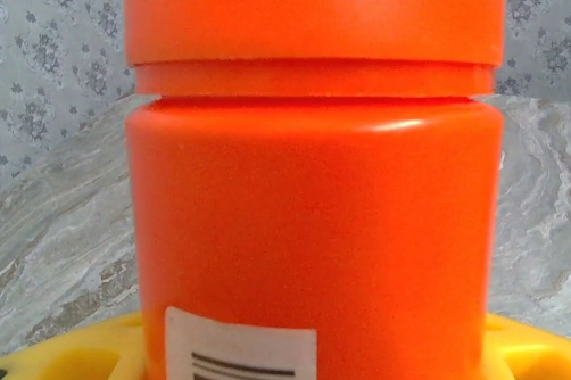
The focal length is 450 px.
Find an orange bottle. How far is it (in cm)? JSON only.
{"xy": [315, 29], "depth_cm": 4.1}
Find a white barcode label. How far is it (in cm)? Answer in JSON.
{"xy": [239, 379], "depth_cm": 4.9}
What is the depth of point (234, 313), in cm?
4.7
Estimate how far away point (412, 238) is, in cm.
4.6
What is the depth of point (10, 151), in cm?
53.3
